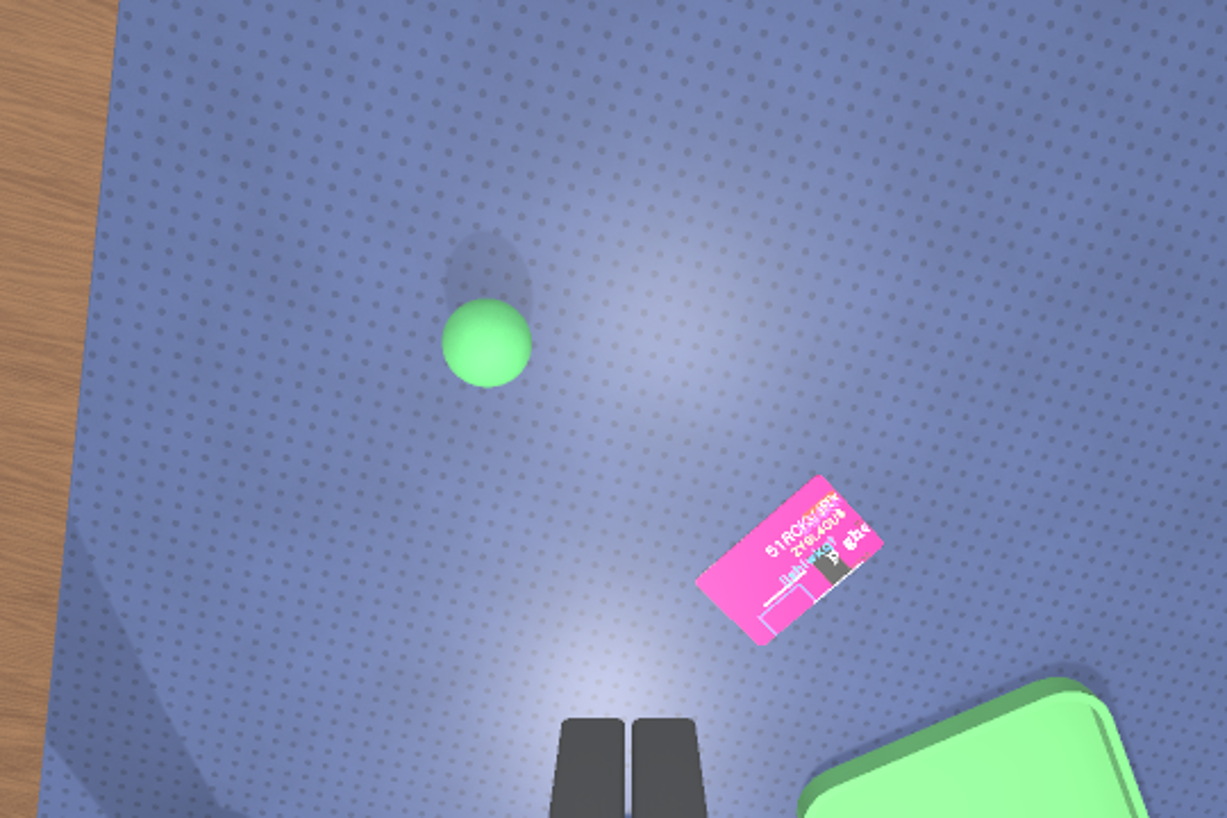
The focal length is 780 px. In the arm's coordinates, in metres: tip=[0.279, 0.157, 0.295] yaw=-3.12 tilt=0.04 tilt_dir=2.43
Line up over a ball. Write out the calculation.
Ball: at (487, 341)
Spot straight below the gripper: (612, 361)
Error right in the picture ≈ -0.053 m
Error up in the picture ≈ 0.016 m
Picture right, in the arm's axes = (cos(yaw), sin(yaw)) = (cos(-3.12), sin(-3.12)) = (-1.000, -0.022)
Picture up, in the arm's axes = (-sin(yaw), cos(yaw)) = (0.022, -1.000)
Move = error right × picture right + error up × picture up = -0.053 × (-1.000, -0.022) + 0.016 × (0.022, -1.000) = (0.053, -0.015) m
Target = tip + move = (0.279, 0.157) + (0.053, -0.015) = (0.332, 0.142) m
Length of the move = √(0.053² + (-0.015)²) = 0.055 m
Lined up before moving (within 0.02 m)? 0.055 ≥ 0.02, so no
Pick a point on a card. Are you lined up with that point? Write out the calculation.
Card: at (789, 560)
Spot straight below the gripper: (612, 361)
Error right in the picture ≈ 0.092 m
Error up in the picture ≈ -0.105 m
Picture right, in the arm's axes = (cos(yaw), sin(yaw)) = (cos(-3.12), sin(-3.12)) = (-1.000, -0.022)
Picture up, in the arm's axes = (-sin(yaw), cos(yaw)) = (0.022, -1.000)
Move = error right × picture right + error up × picture up = 0.092 × (-1.000, -0.022) + (-0.105) × (0.022, -1.000) = (-0.094, 0.103) m
Target = tip + move = (0.279, 0.157) + (-0.094, 0.103) = (0.185, 0.260) m
Length of the move = √((-0.094)² + 0.103²) = 0.139 m
Lined up (within 0.02 m)? 0.139 ≥ 0.02, so no
